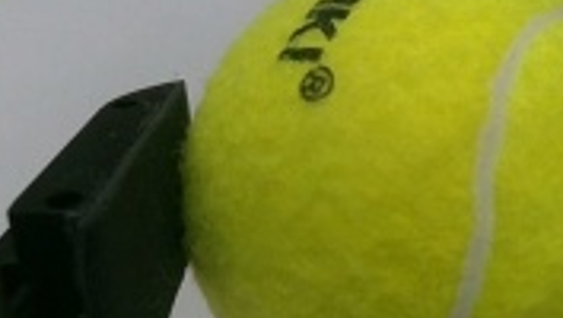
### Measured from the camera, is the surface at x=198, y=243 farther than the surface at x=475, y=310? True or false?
true

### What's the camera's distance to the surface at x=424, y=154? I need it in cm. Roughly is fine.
8

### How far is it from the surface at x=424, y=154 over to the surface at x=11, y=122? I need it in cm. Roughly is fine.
21

